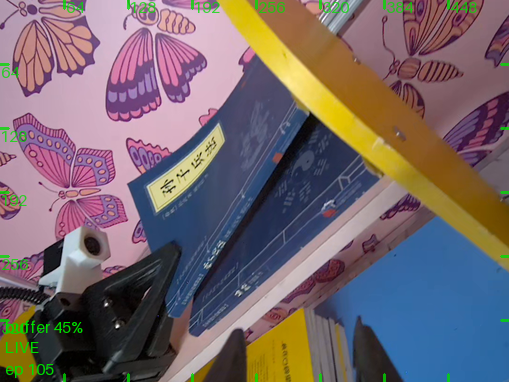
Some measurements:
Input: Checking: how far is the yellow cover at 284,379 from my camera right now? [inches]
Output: ~17.2in.
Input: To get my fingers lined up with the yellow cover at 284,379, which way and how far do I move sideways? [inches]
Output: Left 0.9in.
